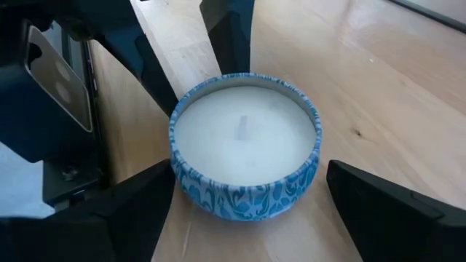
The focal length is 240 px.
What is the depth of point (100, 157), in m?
0.123
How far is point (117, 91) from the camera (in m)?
0.161
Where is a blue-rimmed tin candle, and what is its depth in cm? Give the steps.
Position in the image: (245, 132)
Edges: (170, 146), (320, 146)
Size in pixels = 320 - 170 = 150 px
True size ≈ 5.5 cm
Depth = focal length × true size / size in pixels = 240 × 5.5 / 150 = 8.8 cm
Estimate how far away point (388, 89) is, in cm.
15.2
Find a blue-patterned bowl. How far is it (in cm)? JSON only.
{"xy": [255, 203], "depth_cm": 7.7}
